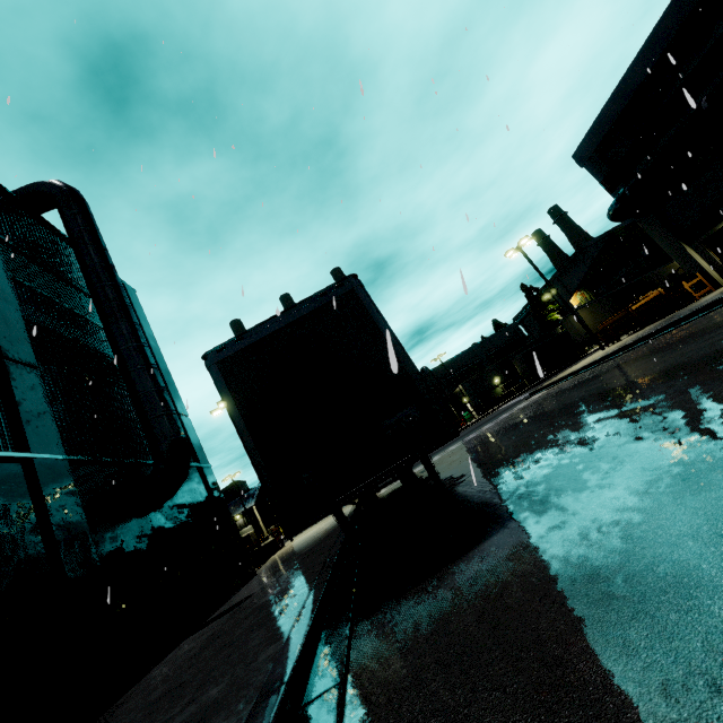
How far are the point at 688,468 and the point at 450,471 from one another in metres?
10.0

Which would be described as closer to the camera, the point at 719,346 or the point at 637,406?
the point at 637,406

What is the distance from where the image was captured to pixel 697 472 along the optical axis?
9.99 feet

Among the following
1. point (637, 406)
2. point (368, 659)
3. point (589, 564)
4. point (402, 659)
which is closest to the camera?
point (589, 564)

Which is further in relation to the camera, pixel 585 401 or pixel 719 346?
pixel 585 401

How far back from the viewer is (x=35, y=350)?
379 inches

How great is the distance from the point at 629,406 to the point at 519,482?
2700 mm

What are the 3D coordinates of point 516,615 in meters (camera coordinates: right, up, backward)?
(1.12, -1.83, -2.61)

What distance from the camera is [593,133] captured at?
20.2 m

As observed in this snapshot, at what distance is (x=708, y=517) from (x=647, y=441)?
91.9 inches

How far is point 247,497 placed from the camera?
173 feet

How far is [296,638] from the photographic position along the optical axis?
3.92 meters

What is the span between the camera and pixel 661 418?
4945mm

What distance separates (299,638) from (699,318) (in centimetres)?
1705

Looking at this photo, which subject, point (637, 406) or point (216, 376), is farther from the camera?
point (637, 406)

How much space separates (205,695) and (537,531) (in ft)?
13.2

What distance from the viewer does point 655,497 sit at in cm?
305

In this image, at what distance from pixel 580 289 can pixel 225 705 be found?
5801 centimetres

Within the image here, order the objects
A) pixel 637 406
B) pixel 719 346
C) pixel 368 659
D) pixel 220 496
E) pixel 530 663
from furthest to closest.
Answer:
pixel 220 496
pixel 719 346
pixel 637 406
pixel 368 659
pixel 530 663

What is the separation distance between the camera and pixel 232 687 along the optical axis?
3.72 m

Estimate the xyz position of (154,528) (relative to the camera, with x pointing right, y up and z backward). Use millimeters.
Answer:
(-5976, -4804, -10422)

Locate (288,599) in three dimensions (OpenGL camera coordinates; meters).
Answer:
(-1.27, -4.16, -6.32)

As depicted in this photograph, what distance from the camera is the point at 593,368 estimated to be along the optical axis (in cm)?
1933
